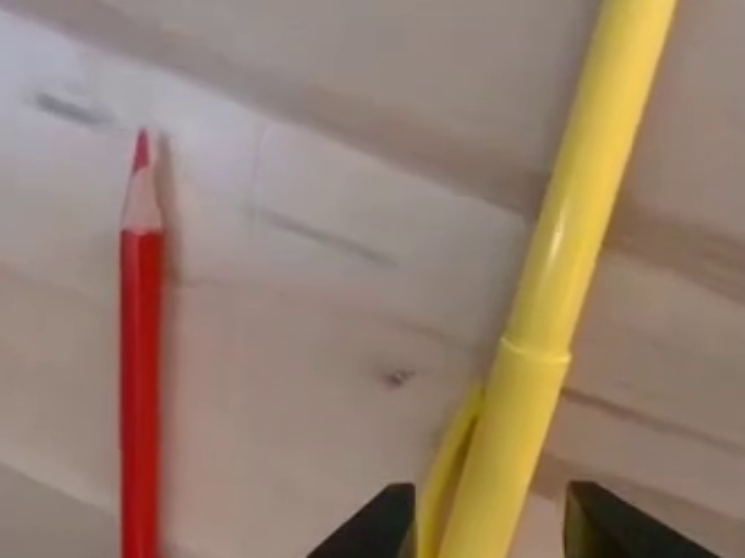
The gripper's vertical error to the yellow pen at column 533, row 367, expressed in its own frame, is 1.8 cm up.
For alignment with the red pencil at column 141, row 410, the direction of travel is left.
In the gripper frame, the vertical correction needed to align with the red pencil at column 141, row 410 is 0.3 cm up.
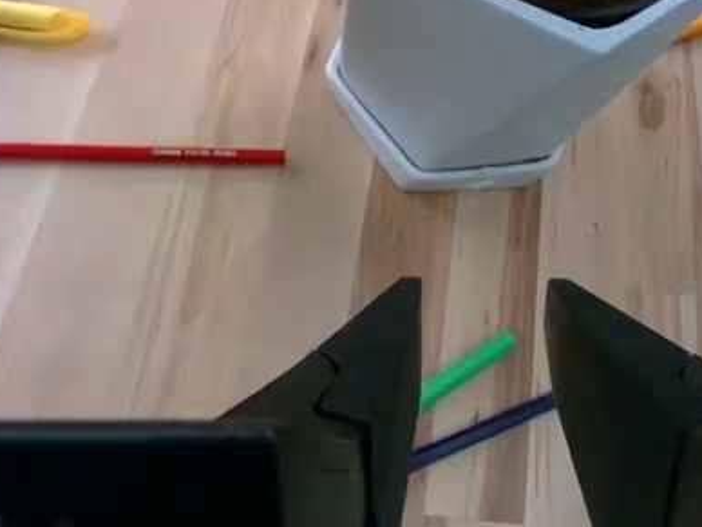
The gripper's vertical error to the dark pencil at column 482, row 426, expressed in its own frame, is 12.2 cm down.
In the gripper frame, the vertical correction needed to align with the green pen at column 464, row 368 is 10.0 cm down.
